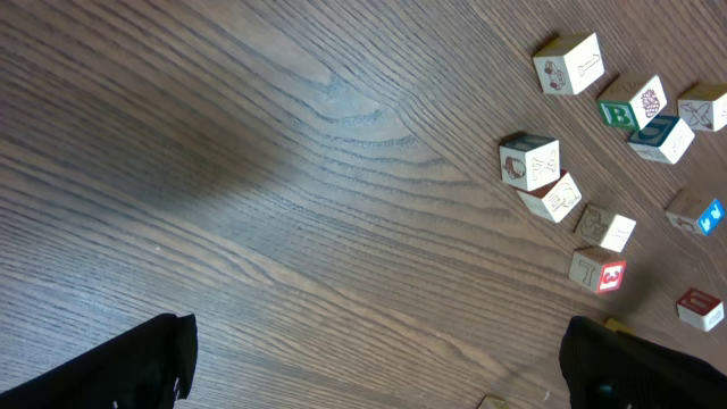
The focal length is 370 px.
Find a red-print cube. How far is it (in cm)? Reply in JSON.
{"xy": [700, 310], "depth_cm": 43.3}
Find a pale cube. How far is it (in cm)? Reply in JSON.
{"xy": [569, 60], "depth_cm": 24.9}
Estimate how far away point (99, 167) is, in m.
0.199
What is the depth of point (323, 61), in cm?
22.3
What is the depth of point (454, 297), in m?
0.321
